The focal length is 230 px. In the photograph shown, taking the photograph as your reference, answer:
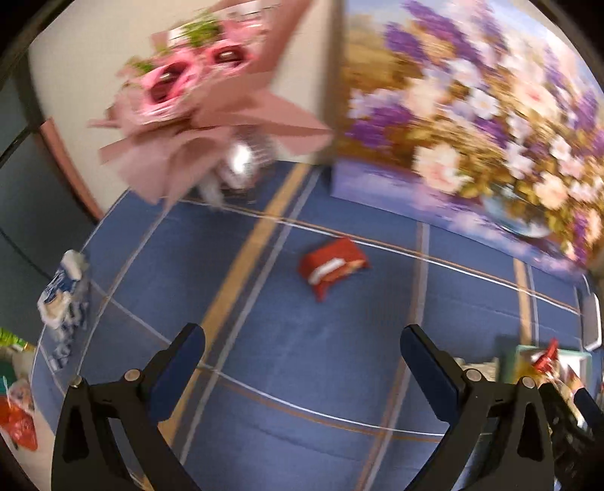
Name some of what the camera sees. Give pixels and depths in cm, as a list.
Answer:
- small snack packet (333, 266): 27.0 cm

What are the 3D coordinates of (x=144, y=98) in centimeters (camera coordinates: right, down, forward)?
(-16.2, -16.5, 15.4)

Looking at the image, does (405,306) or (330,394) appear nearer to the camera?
(330,394)

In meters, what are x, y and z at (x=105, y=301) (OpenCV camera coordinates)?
(-0.327, 0.072, 0.278)

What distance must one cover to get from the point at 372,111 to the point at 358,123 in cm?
2.7

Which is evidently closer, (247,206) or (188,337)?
(188,337)

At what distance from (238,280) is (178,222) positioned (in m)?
0.172

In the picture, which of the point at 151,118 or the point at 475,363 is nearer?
the point at 151,118

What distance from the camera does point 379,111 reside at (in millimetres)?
244

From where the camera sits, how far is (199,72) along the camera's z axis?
0.152 m

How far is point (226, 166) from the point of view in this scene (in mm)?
244

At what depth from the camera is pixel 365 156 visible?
29.9 centimetres

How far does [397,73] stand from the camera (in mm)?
196

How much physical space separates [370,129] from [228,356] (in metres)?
0.338

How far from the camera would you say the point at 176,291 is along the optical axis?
28.8cm

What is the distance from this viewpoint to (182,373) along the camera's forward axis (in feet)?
0.253

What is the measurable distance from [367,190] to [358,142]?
0.077m

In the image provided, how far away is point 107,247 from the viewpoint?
1.121 feet
